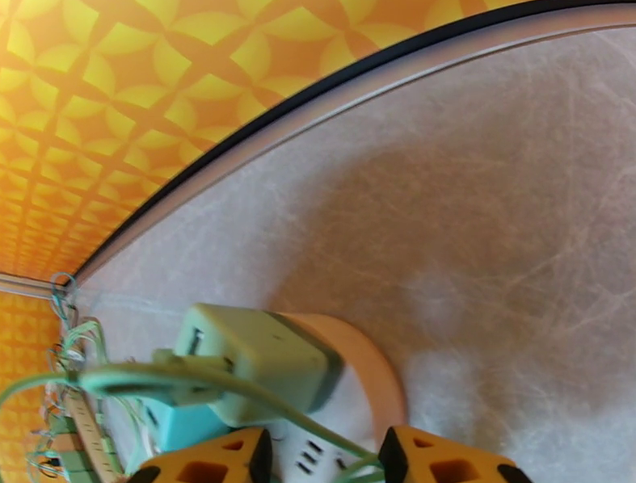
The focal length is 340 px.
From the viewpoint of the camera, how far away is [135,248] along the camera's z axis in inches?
12.55

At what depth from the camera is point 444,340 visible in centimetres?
12.5

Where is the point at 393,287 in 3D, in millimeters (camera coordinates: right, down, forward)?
(33, 19, 144)

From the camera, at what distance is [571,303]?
97 millimetres

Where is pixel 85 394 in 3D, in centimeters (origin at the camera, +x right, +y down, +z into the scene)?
(-37.0, 23.3, 39.2)

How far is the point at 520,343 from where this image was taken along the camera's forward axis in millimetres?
106

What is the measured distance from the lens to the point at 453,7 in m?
0.14

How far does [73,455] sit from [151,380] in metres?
0.43

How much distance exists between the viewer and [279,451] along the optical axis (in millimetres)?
124

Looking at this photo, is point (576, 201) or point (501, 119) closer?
point (576, 201)

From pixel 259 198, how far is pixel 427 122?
0.362 ft

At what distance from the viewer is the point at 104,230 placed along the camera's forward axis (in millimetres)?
392

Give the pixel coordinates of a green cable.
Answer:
(139, 377)

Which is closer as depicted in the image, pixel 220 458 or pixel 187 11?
pixel 220 458

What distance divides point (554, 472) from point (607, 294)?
7.2 centimetres

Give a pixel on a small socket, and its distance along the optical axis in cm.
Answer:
(380, 363), 13.2 cm

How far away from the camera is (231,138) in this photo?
0.26m

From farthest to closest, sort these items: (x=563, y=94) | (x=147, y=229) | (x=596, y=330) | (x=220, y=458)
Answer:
(x=147, y=229), (x=563, y=94), (x=596, y=330), (x=220, y=458)

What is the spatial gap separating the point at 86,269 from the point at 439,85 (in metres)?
0.56
